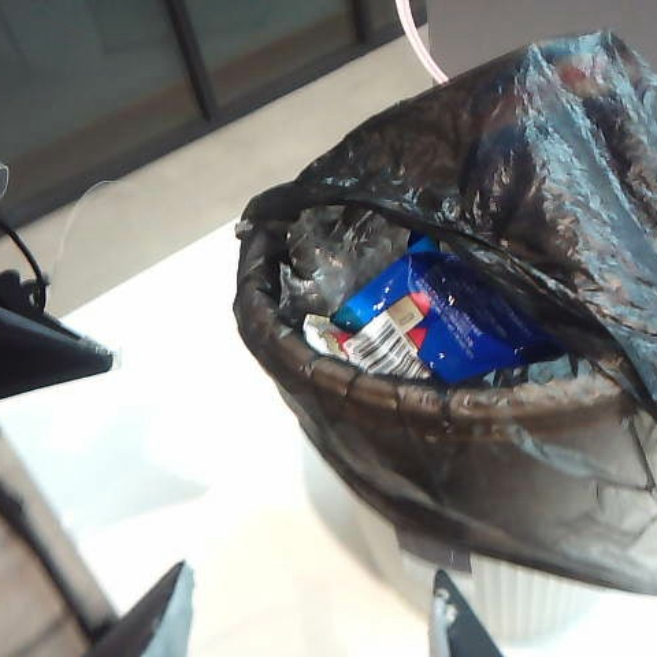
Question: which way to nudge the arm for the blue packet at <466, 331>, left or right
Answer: Right, as far as I can tell.

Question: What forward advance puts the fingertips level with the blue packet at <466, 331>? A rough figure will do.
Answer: 7 in along the approach axis.

